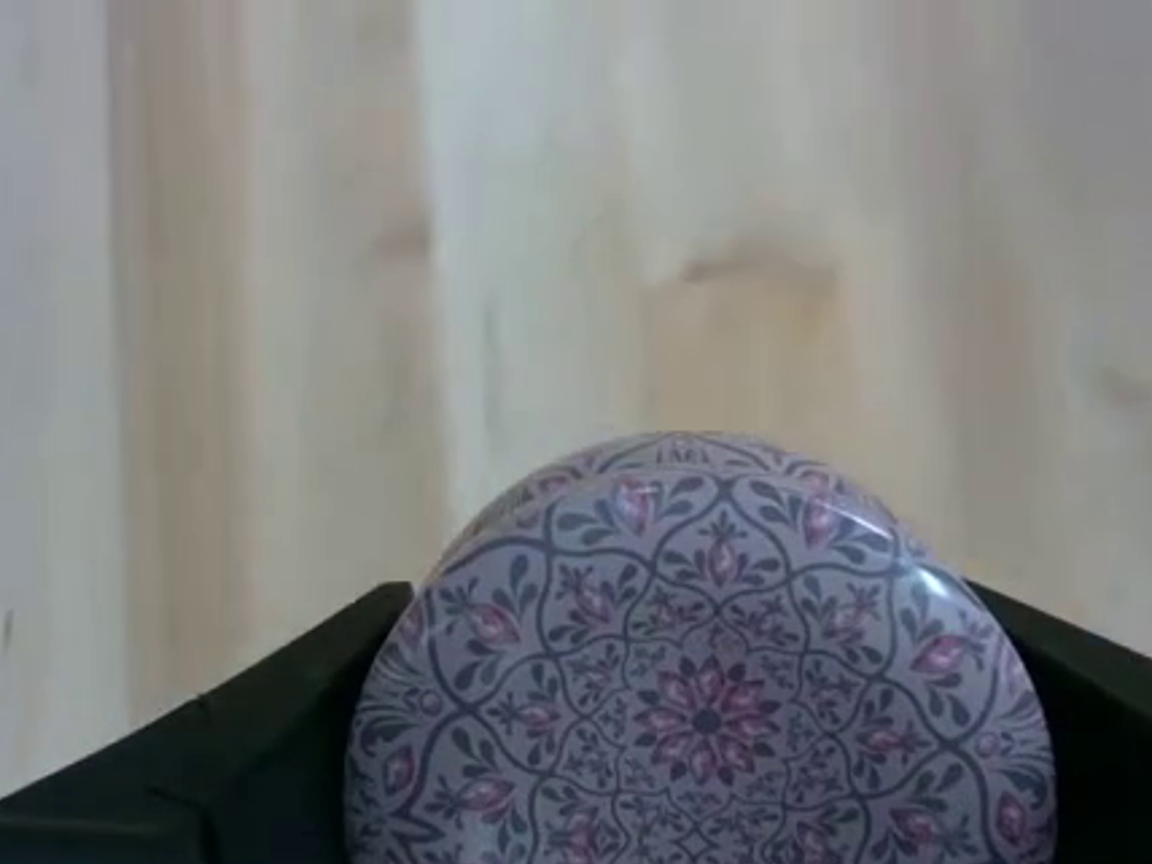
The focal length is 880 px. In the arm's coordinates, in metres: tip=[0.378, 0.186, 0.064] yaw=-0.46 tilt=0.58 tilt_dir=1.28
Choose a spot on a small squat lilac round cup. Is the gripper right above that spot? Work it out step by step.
Small squat lilac round cup: at (701, 706)
Spot straight below the gripper: (694, 627)
Gap right in the image ≈ 0.002 m
Gap up in the image ≈ -0.008 m
Image right, in the arm's axes = (cos(yaw), sin(yaw)) = (cos(-0.46), sin(-0.46)) = (0.896, -0.444)
Image up, in the arm's axes = (-sin(yaw), cos(yaw)) = (0.444, 0.896)
Move = gap right · image right + gap up · image up = 0.002 · (0.896, -0.444) + (-0.008) · (0.444, 0.896) = (-0.002, -0.008) m
Target = tip + move = (0.378, 0.186) + (-0.002, -0.008) = (0.376, 0.178) m
Length of the move = √((-0.002)² + (-0.008)²) = 0.008 m
Lined up (within 0.02 m)? 0.008 < 0.02, so yes
